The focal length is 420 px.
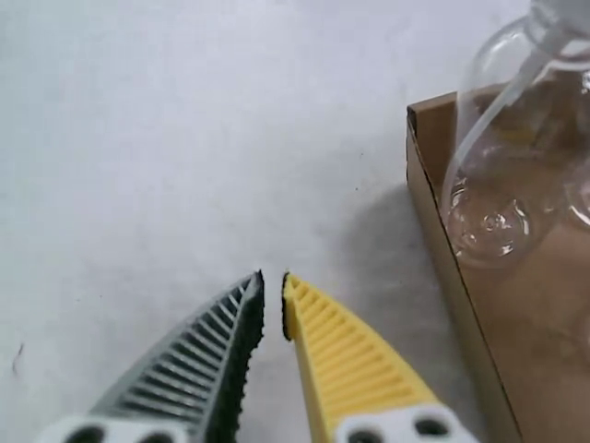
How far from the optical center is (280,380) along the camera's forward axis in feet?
0.563

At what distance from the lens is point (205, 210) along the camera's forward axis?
22.0 centimetres

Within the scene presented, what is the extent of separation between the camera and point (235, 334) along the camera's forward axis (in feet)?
0.331

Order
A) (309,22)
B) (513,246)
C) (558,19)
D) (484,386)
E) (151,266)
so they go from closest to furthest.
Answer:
(558,19)
(484,386)
(513,246)
(151,266)
(309,22)

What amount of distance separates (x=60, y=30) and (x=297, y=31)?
0.200 meters

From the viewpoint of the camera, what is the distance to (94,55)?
306 millimetres

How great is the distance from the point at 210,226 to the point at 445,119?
0.403 ft

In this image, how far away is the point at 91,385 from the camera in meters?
0.188

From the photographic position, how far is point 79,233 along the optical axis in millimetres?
230

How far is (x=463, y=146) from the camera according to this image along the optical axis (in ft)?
0.428

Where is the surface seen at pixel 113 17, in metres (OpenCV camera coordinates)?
(-0.142, -0.159, 0.325)

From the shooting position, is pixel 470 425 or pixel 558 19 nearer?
pixel 558 19

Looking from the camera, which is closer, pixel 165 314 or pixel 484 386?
pixel 484 386

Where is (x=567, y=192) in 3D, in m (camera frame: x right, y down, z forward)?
(0.117, -0.013, 0.179)

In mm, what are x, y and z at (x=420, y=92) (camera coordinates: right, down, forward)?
(68, -70, 228)

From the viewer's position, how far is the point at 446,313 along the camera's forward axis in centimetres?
17.1

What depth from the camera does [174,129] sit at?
253 mm

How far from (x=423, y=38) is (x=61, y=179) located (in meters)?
0.233

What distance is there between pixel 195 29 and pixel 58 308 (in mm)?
205

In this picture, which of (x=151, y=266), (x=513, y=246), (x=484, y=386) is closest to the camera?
(x=484, y=386)

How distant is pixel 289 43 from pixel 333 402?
0.238 m

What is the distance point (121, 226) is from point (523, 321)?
197mm

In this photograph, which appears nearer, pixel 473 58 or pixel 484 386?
pixel 484 386
